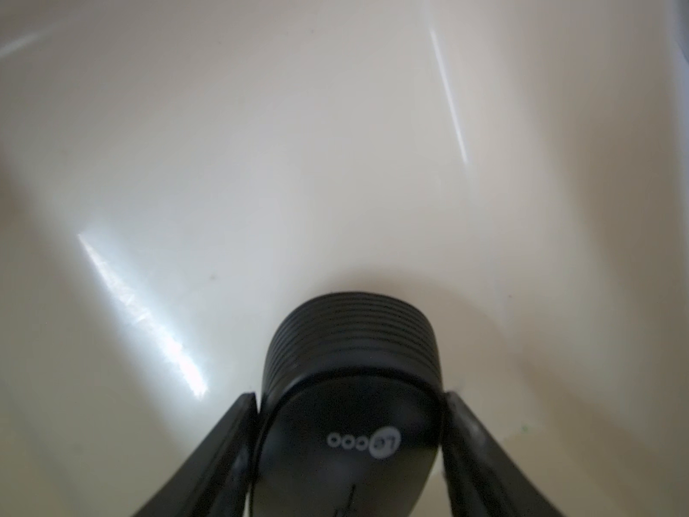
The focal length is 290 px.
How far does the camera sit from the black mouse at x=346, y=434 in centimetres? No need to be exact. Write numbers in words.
Eight centimetres.

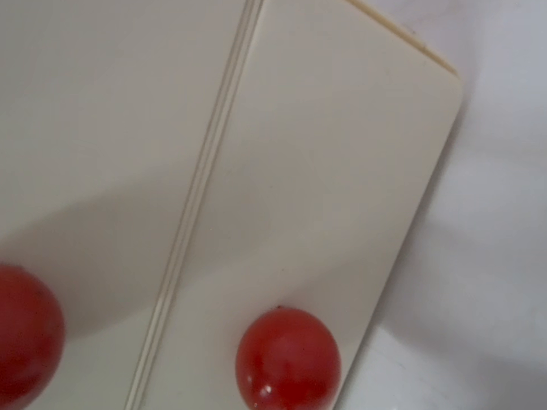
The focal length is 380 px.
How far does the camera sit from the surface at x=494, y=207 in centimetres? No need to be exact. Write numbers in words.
Eleven centimetres.

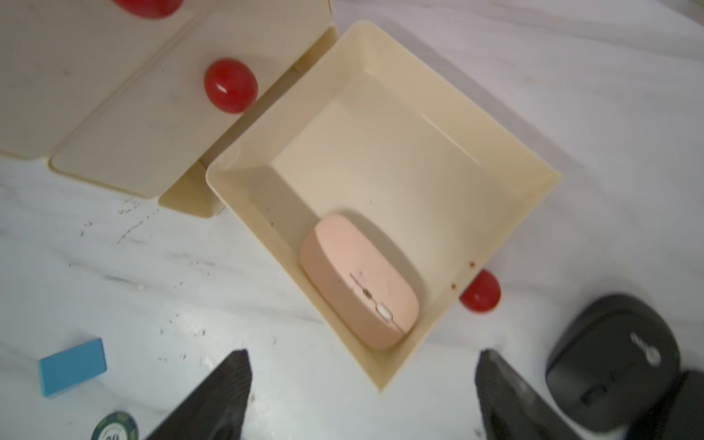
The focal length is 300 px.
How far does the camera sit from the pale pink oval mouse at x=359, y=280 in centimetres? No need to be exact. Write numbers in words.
Twenty-four centimetres.

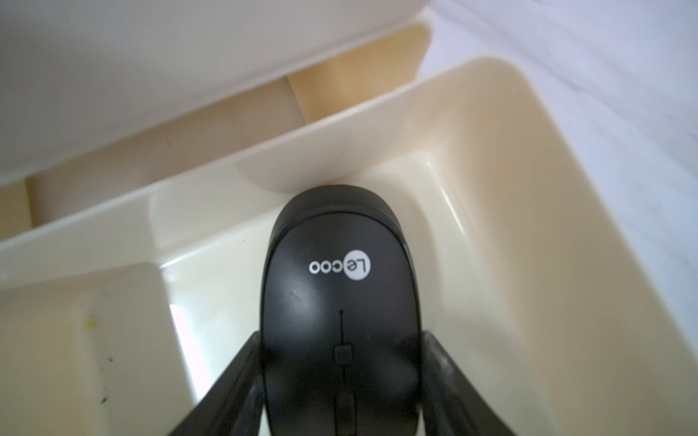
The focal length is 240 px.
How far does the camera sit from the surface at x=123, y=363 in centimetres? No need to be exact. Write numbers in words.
Ten centimetres.

